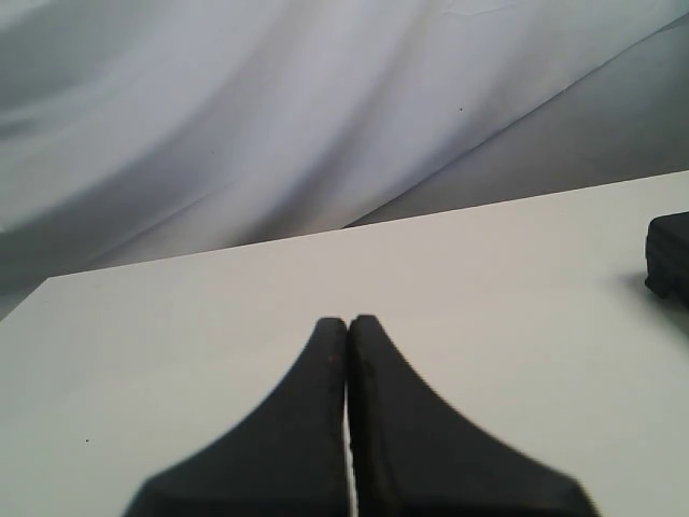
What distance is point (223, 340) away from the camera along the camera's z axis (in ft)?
1.744

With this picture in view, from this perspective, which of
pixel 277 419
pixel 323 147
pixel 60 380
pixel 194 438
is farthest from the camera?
pixel 323 147

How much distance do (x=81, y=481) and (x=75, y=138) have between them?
66.1cm

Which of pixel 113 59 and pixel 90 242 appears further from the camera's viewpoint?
pixel 90 242

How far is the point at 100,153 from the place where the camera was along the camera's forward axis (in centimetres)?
91.5

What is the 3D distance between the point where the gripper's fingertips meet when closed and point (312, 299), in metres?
0.450

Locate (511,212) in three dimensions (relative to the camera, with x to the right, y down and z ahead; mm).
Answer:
(209, -27, 656)

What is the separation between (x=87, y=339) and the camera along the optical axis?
0.588 meters

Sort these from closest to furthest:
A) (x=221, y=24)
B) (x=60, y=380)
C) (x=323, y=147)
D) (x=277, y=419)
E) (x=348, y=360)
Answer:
(x=277, y=419) < (x=348, y=360) < (x=60, y=380) < (x=221, y=24) < (x=323, y=147)

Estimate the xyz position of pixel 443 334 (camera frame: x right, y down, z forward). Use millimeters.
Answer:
(88, 87, 465)

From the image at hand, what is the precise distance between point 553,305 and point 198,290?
40.0 centimetres

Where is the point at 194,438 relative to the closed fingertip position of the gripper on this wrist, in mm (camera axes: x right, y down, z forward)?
(-117, 127, 295)

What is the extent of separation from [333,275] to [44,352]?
325 mm

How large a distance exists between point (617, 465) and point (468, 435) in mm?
309

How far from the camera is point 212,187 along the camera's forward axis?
3.187 ft

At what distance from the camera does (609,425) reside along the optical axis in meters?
0.345

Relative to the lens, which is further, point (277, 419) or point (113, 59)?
point (113, 59)

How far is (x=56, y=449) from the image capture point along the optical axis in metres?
0.437

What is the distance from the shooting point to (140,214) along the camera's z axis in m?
0.977

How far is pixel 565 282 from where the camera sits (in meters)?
0.499

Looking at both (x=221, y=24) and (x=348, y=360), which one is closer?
(x=348, y=360)

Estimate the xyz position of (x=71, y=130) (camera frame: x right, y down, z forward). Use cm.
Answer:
(-45.4, -17.4, 89.5)

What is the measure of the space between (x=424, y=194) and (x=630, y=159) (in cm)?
37.4

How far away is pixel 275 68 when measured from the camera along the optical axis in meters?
0.888

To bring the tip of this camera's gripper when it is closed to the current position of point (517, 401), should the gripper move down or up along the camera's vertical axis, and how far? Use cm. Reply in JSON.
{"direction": "down", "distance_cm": 8.6}

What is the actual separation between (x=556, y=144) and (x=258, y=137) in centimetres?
53.4

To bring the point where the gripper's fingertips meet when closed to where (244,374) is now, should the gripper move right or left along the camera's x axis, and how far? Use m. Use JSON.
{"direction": "left", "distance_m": 0.089}
